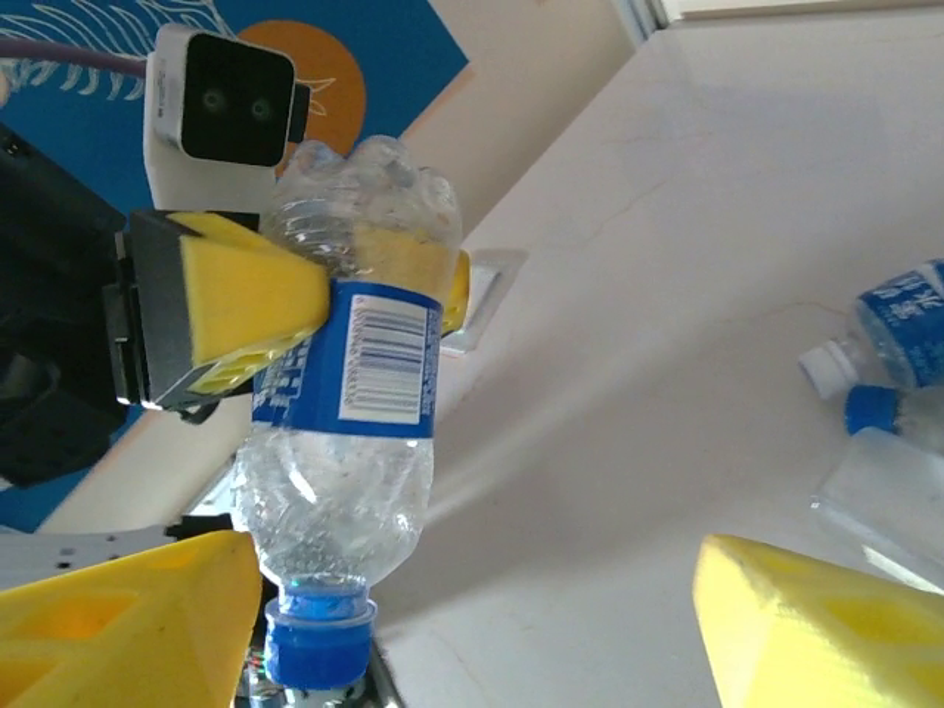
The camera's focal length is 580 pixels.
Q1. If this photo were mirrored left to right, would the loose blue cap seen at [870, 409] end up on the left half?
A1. yes

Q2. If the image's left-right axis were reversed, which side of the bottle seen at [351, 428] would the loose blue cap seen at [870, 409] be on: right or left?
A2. left

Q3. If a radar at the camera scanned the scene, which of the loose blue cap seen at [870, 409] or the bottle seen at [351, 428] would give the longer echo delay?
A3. the loose blue cap

